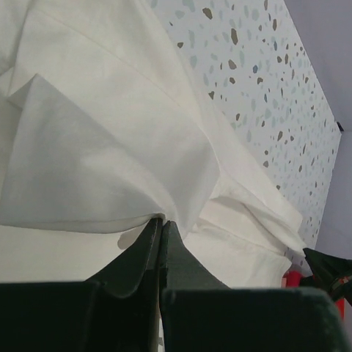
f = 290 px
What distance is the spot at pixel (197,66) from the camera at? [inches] Looks like 13.4 in.
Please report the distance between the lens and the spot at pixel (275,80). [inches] I'd estimate 19.5 in.
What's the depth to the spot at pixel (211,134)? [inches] 14.1 in, roughly.
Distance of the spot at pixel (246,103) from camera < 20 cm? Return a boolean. false
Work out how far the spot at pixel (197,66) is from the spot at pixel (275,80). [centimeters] Close to 21.9 cm.
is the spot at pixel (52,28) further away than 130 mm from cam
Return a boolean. true
